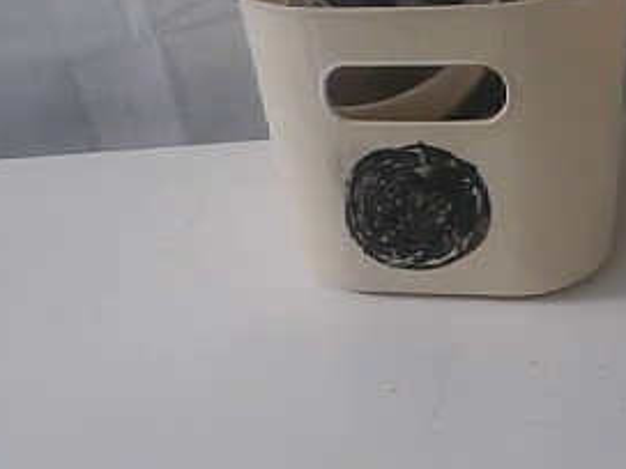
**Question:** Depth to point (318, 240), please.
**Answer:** 53.4 centimetres

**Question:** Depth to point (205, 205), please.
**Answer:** 66.1 centimetres

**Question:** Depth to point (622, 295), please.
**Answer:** 50.9 centimetres

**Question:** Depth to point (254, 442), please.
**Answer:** 45.0 centimetres

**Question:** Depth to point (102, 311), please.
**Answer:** 56.4 centimetres

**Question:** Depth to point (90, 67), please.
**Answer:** 80.4 centimetres

